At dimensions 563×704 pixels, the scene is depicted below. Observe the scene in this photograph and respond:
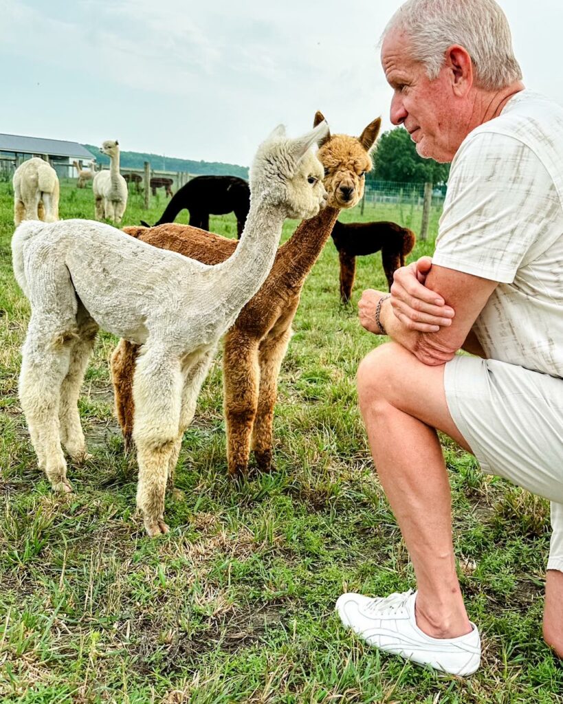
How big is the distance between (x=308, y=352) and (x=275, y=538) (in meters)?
2.61

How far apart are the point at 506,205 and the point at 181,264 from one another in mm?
1483

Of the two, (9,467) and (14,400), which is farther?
(14,400)

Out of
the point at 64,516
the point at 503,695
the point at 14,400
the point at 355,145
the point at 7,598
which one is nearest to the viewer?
the point at 503,695

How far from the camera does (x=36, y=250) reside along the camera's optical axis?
2885 millimetres

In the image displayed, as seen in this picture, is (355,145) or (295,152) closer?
(295,152)

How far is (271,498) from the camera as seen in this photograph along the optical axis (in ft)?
9.79

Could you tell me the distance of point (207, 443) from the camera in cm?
351

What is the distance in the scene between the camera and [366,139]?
3.39 metres

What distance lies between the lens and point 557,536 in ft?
7.04

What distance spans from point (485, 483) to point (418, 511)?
1433 mm

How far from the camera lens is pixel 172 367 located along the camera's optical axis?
2590 millimetres

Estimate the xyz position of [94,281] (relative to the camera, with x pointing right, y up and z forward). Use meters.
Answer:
(-0.79, 0.30, 2.75)

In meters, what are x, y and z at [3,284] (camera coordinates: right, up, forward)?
(-2.71, 0.66, 6.38)

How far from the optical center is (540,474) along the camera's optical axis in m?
1.74

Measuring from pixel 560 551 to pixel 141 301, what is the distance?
1793 mm

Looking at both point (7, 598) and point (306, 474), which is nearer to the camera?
point (7, 598)

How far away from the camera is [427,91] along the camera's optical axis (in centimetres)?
180

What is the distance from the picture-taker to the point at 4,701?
5.89 ft

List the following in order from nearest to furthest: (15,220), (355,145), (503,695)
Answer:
(503,695)
(355,145)
(15,220)

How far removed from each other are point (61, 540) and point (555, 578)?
1.83 metres

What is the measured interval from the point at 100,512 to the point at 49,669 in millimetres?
913

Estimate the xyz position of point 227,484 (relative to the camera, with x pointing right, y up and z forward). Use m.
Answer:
(-0.25, -0.62, 3.05)
